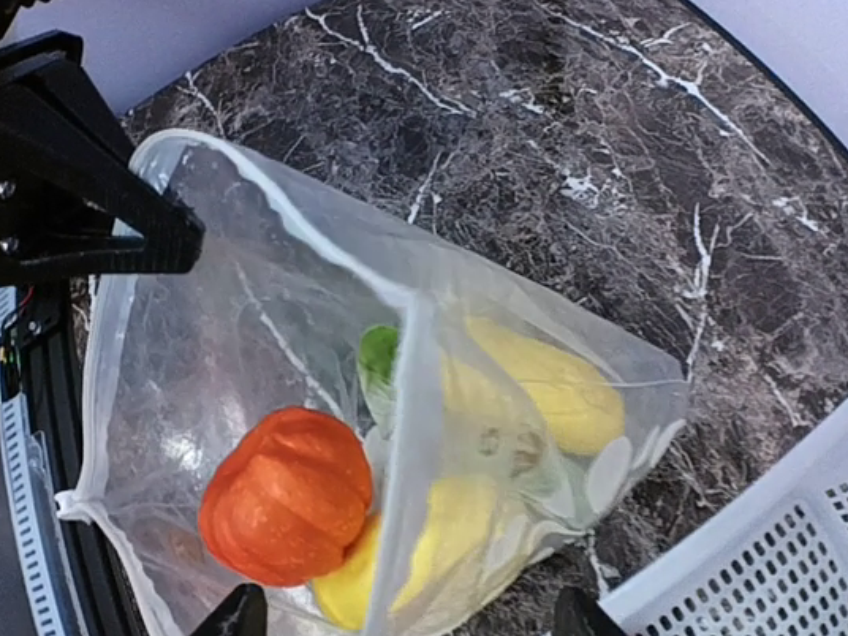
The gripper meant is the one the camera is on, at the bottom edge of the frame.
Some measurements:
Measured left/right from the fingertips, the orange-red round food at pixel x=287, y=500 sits 4.7 cm left.
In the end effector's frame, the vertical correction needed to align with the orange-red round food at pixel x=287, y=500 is 5.4 cm down.
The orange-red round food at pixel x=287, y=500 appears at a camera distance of 19.8 cm.
